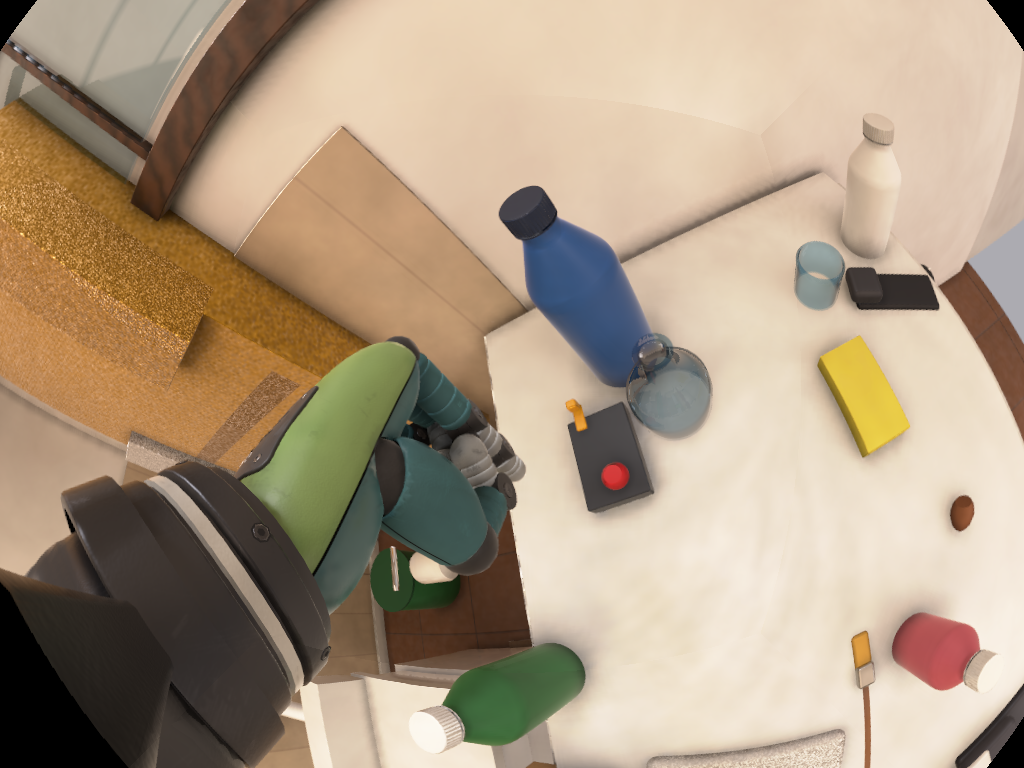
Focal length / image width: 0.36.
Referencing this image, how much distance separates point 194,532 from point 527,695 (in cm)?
34.3

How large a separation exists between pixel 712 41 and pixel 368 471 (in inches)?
22.36

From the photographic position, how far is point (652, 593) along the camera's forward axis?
35.6 centimetres

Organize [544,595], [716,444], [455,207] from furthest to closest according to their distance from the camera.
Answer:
[455,207]
[544,595]
[716,444]

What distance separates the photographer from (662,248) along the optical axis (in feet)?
1.771

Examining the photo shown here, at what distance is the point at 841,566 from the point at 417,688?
95.5cm

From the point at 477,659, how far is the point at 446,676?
20.0cm

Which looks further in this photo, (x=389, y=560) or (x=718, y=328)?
(x=389, y=560)

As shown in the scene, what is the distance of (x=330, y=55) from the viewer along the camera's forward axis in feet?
0.830

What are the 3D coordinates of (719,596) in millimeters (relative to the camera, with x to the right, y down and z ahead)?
(228, 234, 313)

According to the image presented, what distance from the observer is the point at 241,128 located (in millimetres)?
286

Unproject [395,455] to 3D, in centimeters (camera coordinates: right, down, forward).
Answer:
(-3.2, 1.9, 9.5)

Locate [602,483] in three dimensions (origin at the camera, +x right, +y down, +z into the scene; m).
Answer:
(0.108, 0.119, 0.419)

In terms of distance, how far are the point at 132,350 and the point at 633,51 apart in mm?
751

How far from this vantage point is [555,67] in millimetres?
313

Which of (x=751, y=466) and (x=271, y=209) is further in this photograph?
(x=271, y=209)

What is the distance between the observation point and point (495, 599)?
52.58 inches

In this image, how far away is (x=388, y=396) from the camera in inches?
4.18

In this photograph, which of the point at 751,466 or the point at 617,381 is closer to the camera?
the point at 751,466

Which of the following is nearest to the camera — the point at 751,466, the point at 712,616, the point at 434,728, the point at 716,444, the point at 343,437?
the point at 343,437

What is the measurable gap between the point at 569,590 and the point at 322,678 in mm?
934

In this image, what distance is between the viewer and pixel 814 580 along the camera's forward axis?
25.9cm

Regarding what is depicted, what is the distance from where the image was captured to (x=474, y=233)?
19.95 inches
